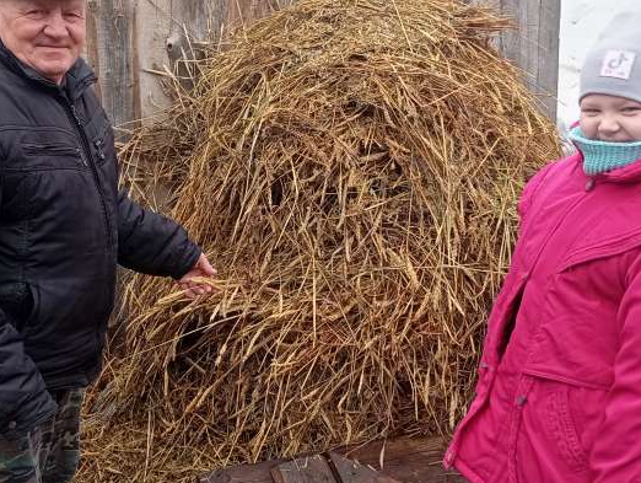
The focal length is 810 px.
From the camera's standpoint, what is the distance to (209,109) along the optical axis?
339cm

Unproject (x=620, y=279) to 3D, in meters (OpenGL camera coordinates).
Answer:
(0.63, -0.08, -1.72)

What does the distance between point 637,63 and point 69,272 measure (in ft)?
4.67

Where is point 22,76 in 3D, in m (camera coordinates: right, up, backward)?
(-0.75, 0.41, -2.01)

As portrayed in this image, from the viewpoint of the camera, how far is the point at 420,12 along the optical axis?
3598 millimetres

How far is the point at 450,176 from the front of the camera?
125 inches

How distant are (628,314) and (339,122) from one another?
5.66 ft

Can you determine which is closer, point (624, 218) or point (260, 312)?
point (624, 218)

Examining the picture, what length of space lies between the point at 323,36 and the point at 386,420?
1590mm

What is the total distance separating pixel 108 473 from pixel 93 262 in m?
1.32

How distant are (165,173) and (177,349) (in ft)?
2.71

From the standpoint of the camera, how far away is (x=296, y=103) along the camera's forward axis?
10.5 feet

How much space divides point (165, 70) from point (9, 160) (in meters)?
1.74

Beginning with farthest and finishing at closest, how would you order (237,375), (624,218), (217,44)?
(217,44), (237,375), (624,218)

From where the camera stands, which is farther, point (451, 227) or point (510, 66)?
point (510, 66)

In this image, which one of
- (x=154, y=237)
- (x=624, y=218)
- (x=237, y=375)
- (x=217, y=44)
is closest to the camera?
(x=624, y=218)

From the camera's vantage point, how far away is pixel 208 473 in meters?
2.86

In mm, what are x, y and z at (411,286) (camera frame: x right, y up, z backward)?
(335, -165, -3010)

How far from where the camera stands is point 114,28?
3.45 m

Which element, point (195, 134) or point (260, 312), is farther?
point (195, 134)

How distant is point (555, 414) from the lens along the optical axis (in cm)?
179

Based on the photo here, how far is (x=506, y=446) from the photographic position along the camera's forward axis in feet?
6.26

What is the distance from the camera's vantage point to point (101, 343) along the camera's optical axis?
2.26 m
